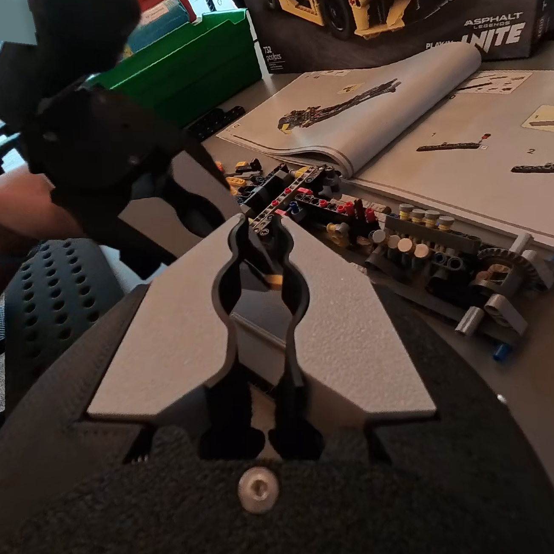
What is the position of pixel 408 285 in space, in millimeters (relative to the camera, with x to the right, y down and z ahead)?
(80, 4, 215)

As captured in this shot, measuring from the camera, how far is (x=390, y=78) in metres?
0.35

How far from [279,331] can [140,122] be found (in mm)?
158

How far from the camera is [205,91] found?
1.775 feet

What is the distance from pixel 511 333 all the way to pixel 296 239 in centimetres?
12.8

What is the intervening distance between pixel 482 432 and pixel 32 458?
0.08 metres

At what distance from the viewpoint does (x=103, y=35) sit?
12.8 centimetres

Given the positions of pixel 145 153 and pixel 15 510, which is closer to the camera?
pixel 15 510

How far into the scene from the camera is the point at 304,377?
0.236ft

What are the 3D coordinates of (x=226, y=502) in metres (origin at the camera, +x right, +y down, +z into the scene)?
(-0.007, 0.032, 0.050)

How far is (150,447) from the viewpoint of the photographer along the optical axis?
0.06 metres

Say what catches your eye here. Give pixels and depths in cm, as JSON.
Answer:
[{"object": "chair", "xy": [56, 288], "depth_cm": 31.5}, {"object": "green bin", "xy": [188, 67], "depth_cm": 50.2}]

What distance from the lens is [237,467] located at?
54mm

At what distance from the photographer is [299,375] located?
0.239ft

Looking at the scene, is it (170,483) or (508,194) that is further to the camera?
(508,194)

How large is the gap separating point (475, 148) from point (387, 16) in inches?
9.06

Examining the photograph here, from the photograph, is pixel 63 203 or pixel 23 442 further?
pixel 63 203

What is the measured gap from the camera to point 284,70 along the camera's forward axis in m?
0.54
